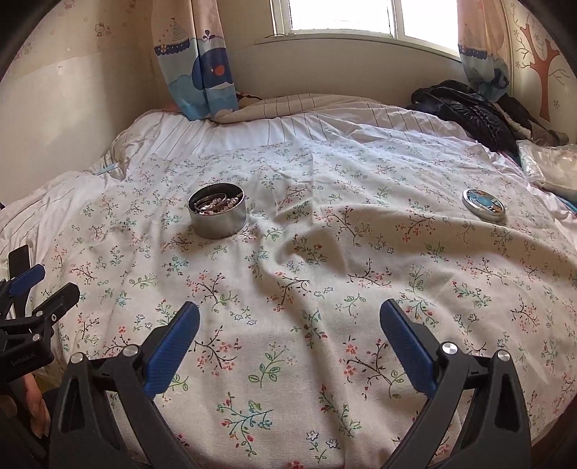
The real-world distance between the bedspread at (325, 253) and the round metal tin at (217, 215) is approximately 168 mm.
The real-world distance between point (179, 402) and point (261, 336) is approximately 104 mm.
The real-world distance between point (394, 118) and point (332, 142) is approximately 321 mm.
